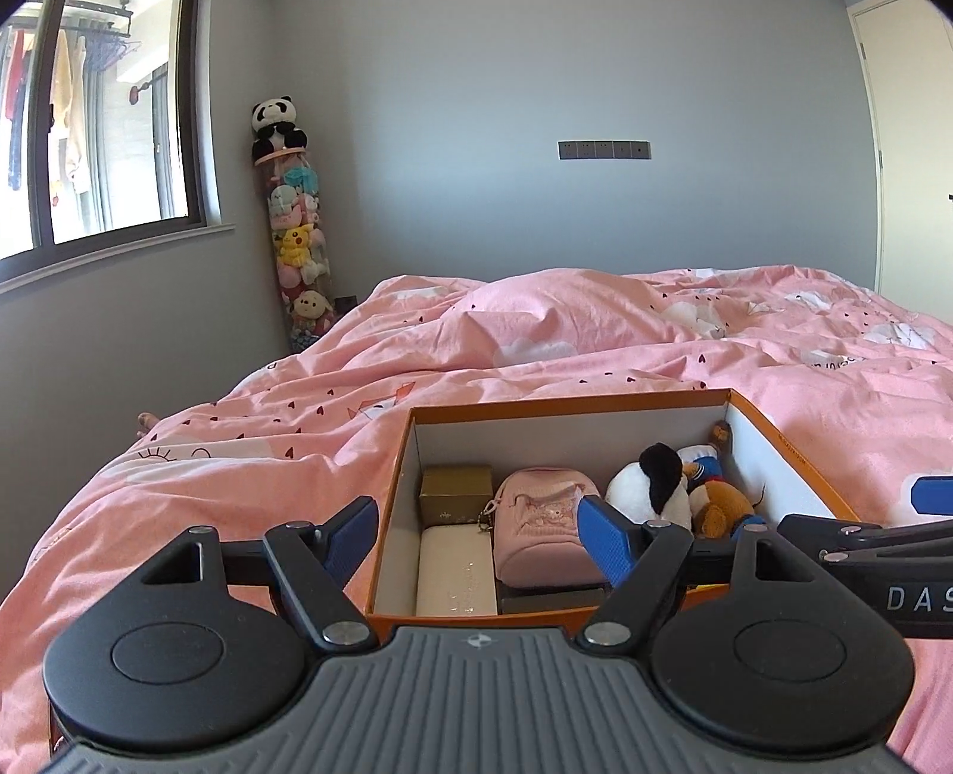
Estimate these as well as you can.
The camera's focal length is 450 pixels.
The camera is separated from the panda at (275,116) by 165.2 centimeters.
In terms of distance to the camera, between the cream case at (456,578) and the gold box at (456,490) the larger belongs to the gold box.
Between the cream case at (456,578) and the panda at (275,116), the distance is 221.2 centimeters.
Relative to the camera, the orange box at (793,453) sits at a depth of 26.8 centimeters.
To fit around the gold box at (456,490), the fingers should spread 5.9 centimeters.
